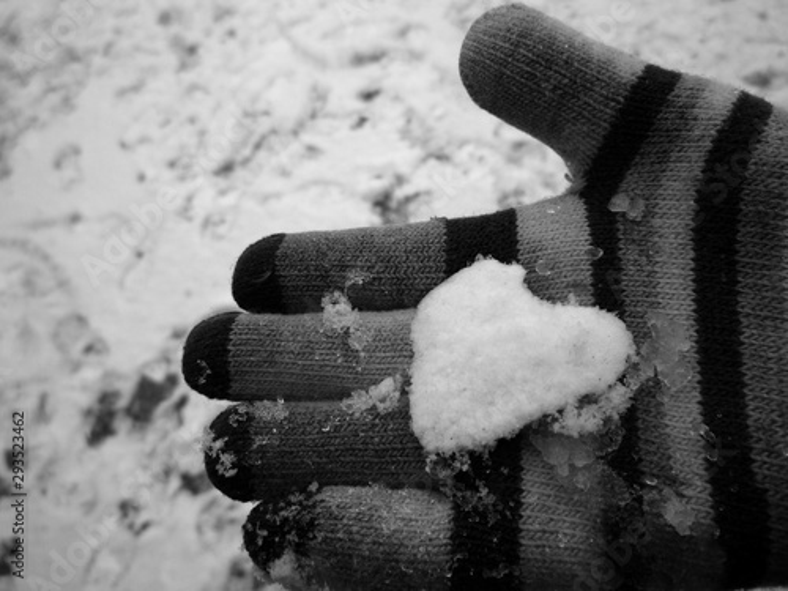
the heart-shaped snow clump at (x=503, y=356) distance from lens (metres) = 0.21
longest extent of the glove finger at (x=413, y=259) (metres) = 0.08
the heart-shaped snow clump at (x=503, y=356) width estimate (metres) = 0.05
